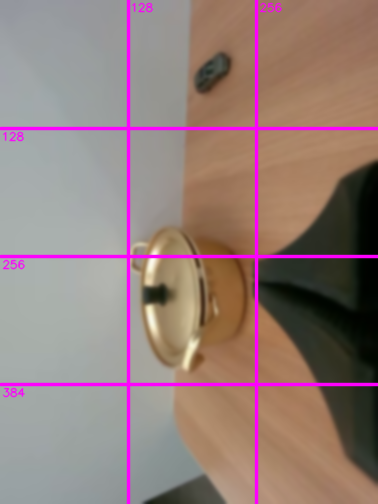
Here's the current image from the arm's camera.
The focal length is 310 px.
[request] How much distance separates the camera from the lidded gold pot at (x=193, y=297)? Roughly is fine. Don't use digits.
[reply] Thirteen inches
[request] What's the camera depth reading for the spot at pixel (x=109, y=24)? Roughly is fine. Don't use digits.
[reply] Seventeen inches
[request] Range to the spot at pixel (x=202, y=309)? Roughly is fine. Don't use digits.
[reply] Twelve inches
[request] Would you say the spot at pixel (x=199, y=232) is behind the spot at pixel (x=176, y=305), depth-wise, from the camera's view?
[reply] Yes
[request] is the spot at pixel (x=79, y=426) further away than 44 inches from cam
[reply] No
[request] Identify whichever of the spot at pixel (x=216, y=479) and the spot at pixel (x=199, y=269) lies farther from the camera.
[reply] The spot at pixel (x=216, y=479)
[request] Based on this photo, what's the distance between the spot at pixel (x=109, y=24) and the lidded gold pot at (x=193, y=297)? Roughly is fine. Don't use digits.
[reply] Sixteen inches
